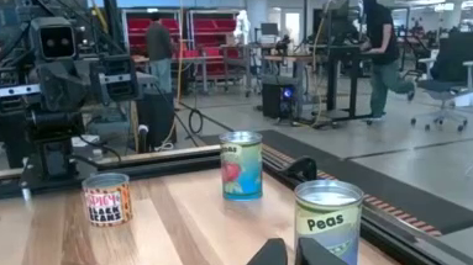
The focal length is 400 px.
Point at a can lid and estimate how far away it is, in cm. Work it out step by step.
Location: (326, 192)
Endpoints: (295, 193), (362, 193)
Size in pixels = 362 - 295 = 67 px
Actual size: about 6.6 cm
Depth = focal length * actual size / size in pixels = 400 * 6.6 / 67 = 39.4 cm
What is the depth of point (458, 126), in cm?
450.0
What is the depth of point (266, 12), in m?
4.927
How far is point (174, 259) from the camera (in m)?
0.480
